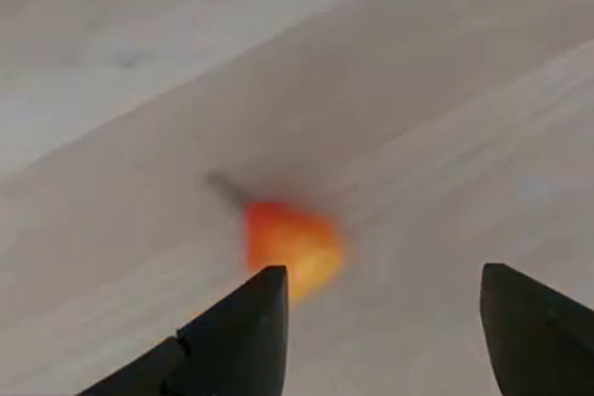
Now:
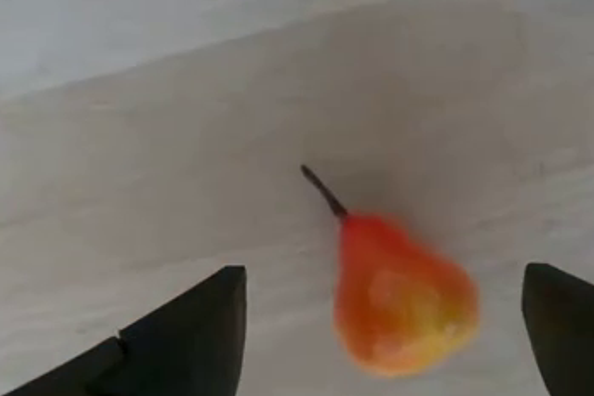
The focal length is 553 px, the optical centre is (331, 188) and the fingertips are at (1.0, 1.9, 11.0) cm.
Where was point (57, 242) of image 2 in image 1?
[57, 266]
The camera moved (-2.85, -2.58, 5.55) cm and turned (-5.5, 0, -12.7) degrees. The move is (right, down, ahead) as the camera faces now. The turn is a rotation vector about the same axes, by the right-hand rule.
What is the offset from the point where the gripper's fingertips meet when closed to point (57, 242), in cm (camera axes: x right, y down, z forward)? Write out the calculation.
In image 1: (57, 266)
Lens distortion: small
With the camera's turn undone = (57, 266) rotated by (5.5, 0, 12.7) degrees = (53, 151)
Disparity in y = 151 - 242 = -91 px
Pixels from centre = 151 - 188 = -37 px
Depth = (focal length · move down - pixels from centre · move ahead) / disparity = (553 · (-2.58) - (-37) · 5.55) / (-91) = (-1426.74 - (-205.35)) / (-91) = -1221.39 / (-91) = 13.4 cm
Right of the camera = (x - centre x) · depth / focal length = (57 - 331) · 13.4 / 553 = -6.6 cm
Down from the camera = (y - centre y) · depth / focal length = (242 - 188) · 13.4 / 553 = 1.3 cm
From the fingertips = (right, down, depth) - fingertips = (-6.6, 1.3, 13.4) - (1.0, 1.9, 11.0) = (-7.6, -0.6, 2.4) cm
Between the fingers? no
